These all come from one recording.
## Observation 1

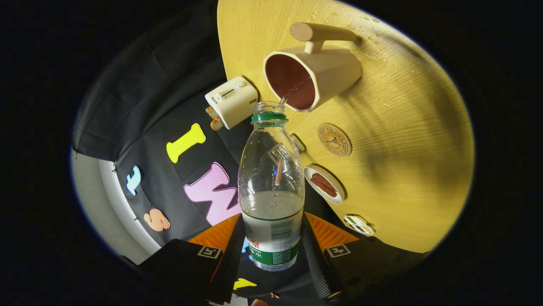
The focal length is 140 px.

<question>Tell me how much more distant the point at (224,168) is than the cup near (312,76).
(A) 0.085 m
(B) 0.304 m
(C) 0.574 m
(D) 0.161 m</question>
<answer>C</answer>
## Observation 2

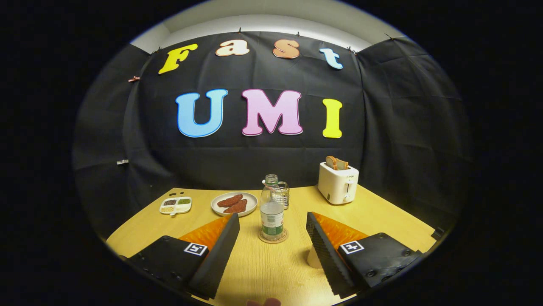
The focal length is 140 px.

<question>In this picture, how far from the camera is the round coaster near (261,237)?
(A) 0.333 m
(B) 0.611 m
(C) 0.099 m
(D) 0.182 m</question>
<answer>A</answer>
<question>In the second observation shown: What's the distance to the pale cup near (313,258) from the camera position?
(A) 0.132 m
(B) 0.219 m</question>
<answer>B</answer>
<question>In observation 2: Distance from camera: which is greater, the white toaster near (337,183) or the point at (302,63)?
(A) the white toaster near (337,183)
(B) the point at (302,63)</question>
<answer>B</answer>
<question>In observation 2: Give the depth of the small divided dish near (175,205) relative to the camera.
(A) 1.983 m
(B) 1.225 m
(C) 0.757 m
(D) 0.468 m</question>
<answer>D</answer>
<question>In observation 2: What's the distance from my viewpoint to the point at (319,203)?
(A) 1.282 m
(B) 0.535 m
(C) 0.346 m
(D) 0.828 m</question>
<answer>B</answer>
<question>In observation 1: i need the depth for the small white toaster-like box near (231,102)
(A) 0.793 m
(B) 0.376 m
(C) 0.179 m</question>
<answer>B</answer>
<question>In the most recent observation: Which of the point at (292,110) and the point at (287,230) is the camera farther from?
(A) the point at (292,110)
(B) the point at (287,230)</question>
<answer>A</answer>
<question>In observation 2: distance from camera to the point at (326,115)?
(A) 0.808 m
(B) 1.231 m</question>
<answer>A</answer>
